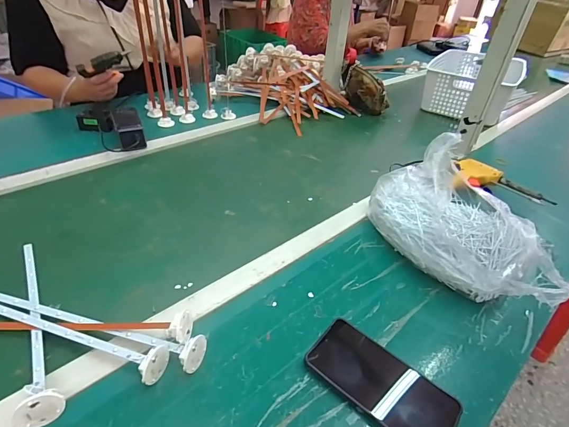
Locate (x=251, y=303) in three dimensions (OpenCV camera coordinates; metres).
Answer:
(-0.043, 0.119, 0.458)

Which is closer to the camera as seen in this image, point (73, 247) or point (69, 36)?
point (73, 247)

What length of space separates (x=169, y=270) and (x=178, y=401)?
0.195 metres

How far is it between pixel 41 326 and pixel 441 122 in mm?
1080

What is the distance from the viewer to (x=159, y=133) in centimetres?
84.3

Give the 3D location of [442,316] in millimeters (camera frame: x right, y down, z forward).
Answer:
(218, 141, 463)

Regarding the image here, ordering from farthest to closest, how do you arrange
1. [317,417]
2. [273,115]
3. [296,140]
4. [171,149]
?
[273,115] > [296,140] > [171,149] > [317,417]

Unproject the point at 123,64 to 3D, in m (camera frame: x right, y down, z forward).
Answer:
(-0.479, -0.444, 1.047)

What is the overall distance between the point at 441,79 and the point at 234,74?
64.9 cm

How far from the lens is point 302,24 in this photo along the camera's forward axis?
1.596m

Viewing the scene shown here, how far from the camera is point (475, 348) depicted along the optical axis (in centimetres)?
42.3

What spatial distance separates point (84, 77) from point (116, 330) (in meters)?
0.770

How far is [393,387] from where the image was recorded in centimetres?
37.8

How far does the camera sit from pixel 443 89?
1.055 m

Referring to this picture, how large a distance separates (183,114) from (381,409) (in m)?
0.792

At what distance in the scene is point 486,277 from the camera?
0.440 meters

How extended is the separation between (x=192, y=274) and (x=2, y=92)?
92.03 inches

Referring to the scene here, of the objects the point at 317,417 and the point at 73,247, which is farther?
the point at 73,247

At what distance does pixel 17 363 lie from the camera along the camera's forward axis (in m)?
0.389

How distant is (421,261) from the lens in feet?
1.628

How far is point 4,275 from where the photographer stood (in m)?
0.481

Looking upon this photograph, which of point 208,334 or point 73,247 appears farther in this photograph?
point 73,247

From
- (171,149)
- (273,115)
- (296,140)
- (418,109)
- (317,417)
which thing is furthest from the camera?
(418,109)
